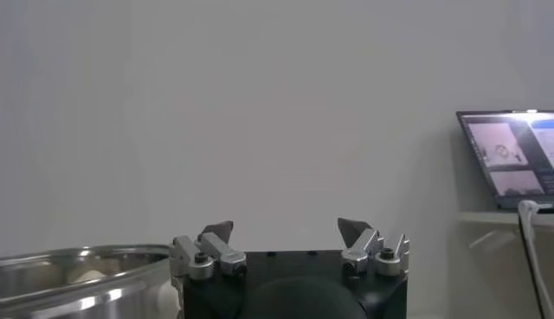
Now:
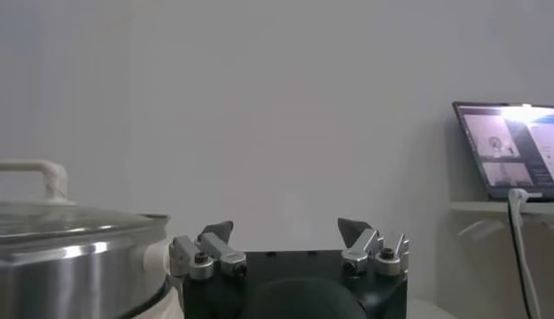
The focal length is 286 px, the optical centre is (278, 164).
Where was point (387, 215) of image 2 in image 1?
[395, 228]
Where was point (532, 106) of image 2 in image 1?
[538, 111]
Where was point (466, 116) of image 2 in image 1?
[470, 125]
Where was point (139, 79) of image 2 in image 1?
[145, 104]
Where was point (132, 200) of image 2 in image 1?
[141, 224]
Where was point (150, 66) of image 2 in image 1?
[154, 91]
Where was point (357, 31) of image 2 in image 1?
[357, 46]
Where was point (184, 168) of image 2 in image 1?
[192, 190]
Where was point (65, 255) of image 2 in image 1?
[81, 306]
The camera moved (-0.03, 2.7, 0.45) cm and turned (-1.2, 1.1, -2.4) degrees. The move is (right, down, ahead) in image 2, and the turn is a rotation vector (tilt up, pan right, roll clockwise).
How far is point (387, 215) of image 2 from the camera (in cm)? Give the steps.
In image 1: (395, 228)
Lens distortion: small
Without the rotation = (395, 228) rotated by (1.2, -1.1, 2.4) degrees = (386, 226)
Shift in y = 226 - 215 = 11 px
Pixels from centre = 226 - 164 = 62 px
Depth = (focal length · move down - pixels from centre · move ahead) / shift = (286 · 2.7 - 62 · 0.45) / 11 = (772.2 - 27.9) / 11 = 744.3 / 11 = 67.7 cm
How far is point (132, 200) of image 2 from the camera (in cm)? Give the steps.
In image 1: (141, 224)
Lens distortion: small
Without the rotation = (141, 224) rotated by (1.2, -1.1, 2.4) degrees = (132, 212)
Shift in y = 212 - 200 = 12 px
Pixels from centre = 212 - 164 = 48 px
Depth = (focal length · move down - pixels from centre · move ahead) / shift = (286 · 2.7 - 48 · 0.45) / 12 = (772.2 - 21.6) / 12 = 750.6 / 12 = 62.6 cm
